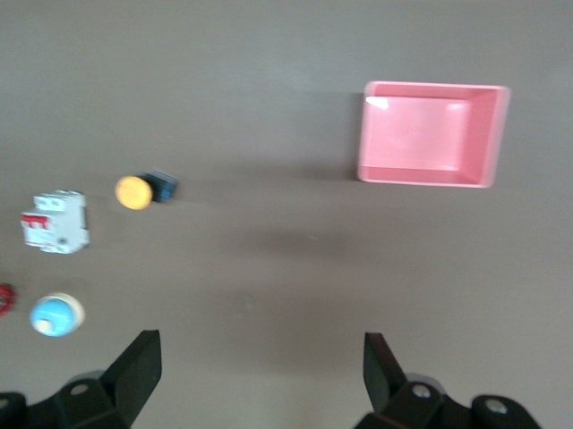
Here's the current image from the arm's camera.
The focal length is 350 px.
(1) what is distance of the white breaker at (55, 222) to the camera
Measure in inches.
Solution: ~17.3 inches.
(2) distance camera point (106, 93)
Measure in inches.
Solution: ~17.8 inches.
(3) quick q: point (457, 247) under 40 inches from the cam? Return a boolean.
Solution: True
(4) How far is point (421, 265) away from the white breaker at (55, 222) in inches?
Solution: ~19.5 inches.
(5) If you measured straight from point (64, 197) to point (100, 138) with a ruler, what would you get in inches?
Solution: ~3.7 inches.
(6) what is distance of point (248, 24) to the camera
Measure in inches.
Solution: ~16.7 inches.
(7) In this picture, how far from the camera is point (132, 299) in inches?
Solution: ~20.9 inches.
